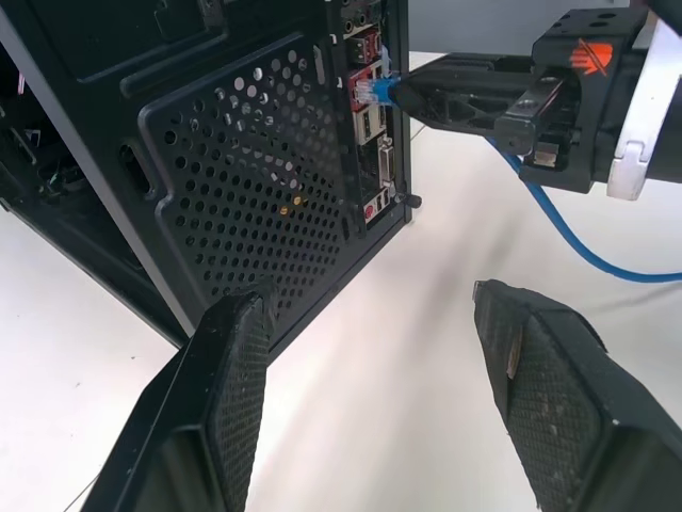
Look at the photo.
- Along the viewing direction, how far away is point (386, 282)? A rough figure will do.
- 12in
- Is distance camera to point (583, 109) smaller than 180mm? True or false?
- True
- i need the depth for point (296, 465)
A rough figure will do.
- 9in
